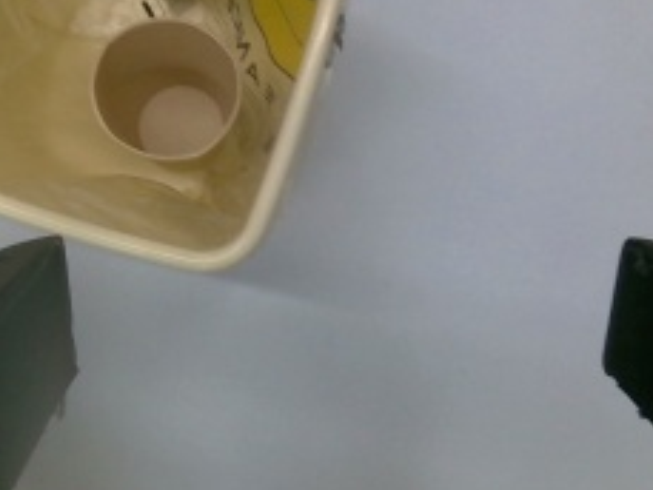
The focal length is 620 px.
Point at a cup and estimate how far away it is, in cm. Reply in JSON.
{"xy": [166, 81], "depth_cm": 38.2}
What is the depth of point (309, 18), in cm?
27.9
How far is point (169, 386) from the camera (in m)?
0.413
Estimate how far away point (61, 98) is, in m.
0.377
